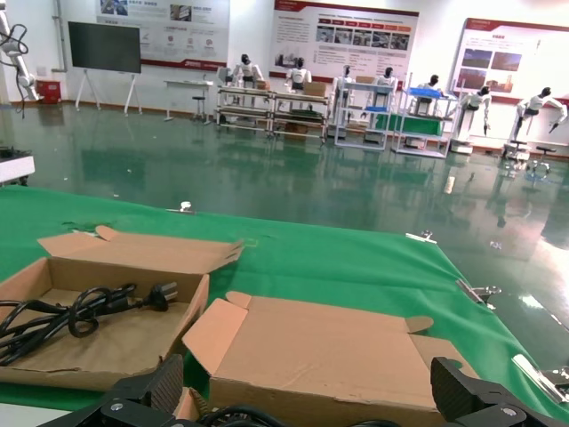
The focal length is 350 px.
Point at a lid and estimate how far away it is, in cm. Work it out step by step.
Position in the image: (143, 251)
Edge pixels: (42, 238), (235, 260)
Apparent size = √((235 − 42)² + (260 − 238)²) = 194 px
True size ≈ 31.7 cm
Distance = focal length × true size ÷ apparent size = 350 × 31.7 ÷ 194 = 57.2 cm
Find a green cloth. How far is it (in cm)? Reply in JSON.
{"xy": [366, 270], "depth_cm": 67.9}
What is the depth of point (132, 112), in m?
6.79
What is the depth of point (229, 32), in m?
6.17
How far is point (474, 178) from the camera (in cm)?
516.7
